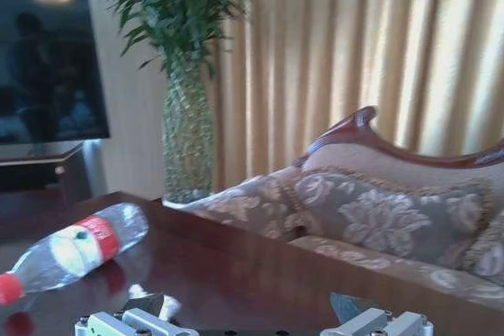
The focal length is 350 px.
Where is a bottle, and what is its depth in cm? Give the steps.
Position in the image: (74, 253)
Edge pixels: (56, 231), (79, 279)
Span in pixels = sqrt((79 - 56)**2 + (279 - 231)**2) = 53 px
Physical span ~ 6.5 cm
Depth = focal length * physical span / span in pixels = 350 * 6.5 / 53 = 42.9 cm
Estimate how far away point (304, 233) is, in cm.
151.7
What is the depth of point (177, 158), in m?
2.11
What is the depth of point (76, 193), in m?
2.38
